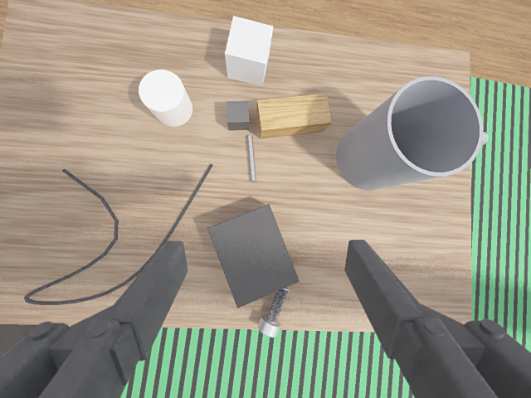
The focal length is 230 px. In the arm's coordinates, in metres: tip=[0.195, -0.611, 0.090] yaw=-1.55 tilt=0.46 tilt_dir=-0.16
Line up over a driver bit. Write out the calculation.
Driver bit: at (251, 158)
Where the gripper would land: (255, 233)
Gap right in the picture: about -0.002 m
Gap up in the picture: about 0.084 m
Picture right, in the arm's axes = (cos(yaw), sin(yaw)) = (cos(-1.55), sin(-1.55)) = (0.021, -1.000)
Picture up, in the arm's axes = (-sin(yaw), cos(yaw)) = (1.000, 0.021)
Move = gap right * picture right + gap up * picture up = -0.002 * (0.021, -1.000) + 0.084 * (1.000, 0.021) = (0.084, 0.004) m
New position = tip + move = (0.195, -0.611) + (0.084, 0.004) = (0.279, -0.607) m
Distance to move = sqrt(0.084^2 + 0.004^2) = 0.084 m
Lined up to begin with (within 0.02 m)? 0.084 >= 0.02, so no
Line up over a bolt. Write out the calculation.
Bolt: at (270, 321)
Where the gripper would land: (255, 233)
Gap right in the picture: about 0.017 m
Gap up in the picture: about -0.093 m
Picture right, in the arm's axes = (cos(yaw), sin(yaw)) = (cos(-1.55), sin(-1.55)) = (0.021, -1.000)
Picture up, in the arm's axes = (-sin(yaw), cos(yaw)) = (1.000, 0.021)
Move = gap right * picture right + gap up * picture up = 0.017 * (0.021, -1.000) + (-0.093) * (1.000, 0.021) = (-0.093, -0.019) m
New position = tip + move = (0.195, -0.611) + (-0.093, -0.019) = (0.102, -0.630) m
Distance to move = sqrt((-0.093)^2 + (-0.019)^2) = 0.095 m
Lined up to begin with (within 0.02 m)? 0.095 >= 0.02, so no
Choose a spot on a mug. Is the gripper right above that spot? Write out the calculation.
Mug: at (421, 133)
Where the gripper would land: (255, 233)
Gap right in the picture: about 0.176 m
Gap up in the picture: about 0.103 m
Picture right, in the arm's axes = (cos(yaw), sin(yaw)) = (cos(-1.55), sin(-1.55)) = (0.021, -1.000)
Picture up, in the arm's axes = (-sin(yaw), cos(yaw)) = (1.000, 0.021)
Move = gap right * picture right + gap up * picture up = 0.176 * (0.021, -1.000) + 0.103 * (1.000, 0.021) = (0.107, -0.174) m
New position = tip + move = (0.195, -0.611) + (0.107, -0.174) = (0.302, -0.785) m
Distance to move = sqrt(0.107^2 + (-0.174)^2) = 0.204 m
Lined up (within 0.02 m)? 0.204 >= 0.02, so no
